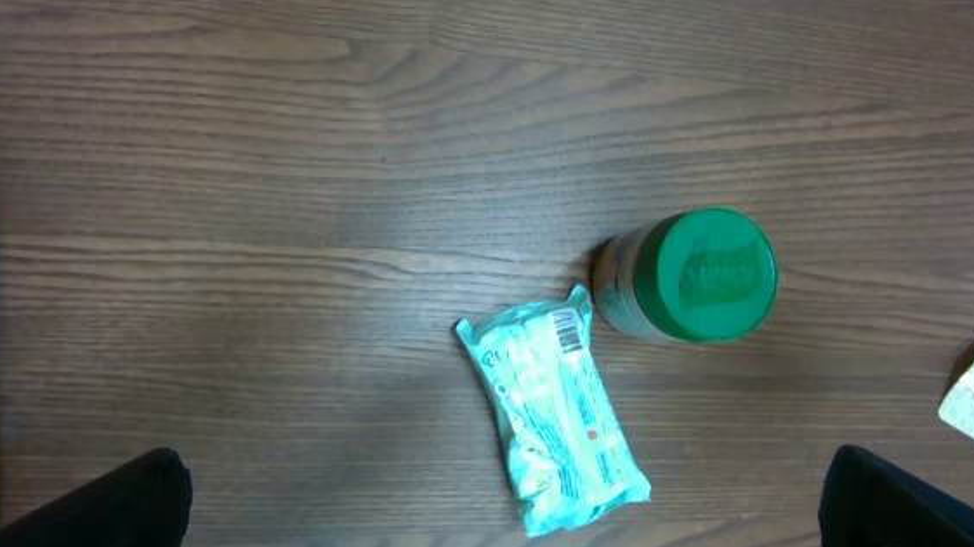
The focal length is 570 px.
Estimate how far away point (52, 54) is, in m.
0.30
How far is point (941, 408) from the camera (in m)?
0.39
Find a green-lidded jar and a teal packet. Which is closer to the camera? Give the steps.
Green-lidded jar: pixel (686, 271), depth ~ 26.7 cm
Teal packet: pixel (575, 473), depth ~ 30.9 cm
Comparison: 26.7 < 30.9
Closer to the camera: green-lidded jar
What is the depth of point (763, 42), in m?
0.38
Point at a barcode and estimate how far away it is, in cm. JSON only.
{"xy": [566, 332], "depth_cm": 31.8}
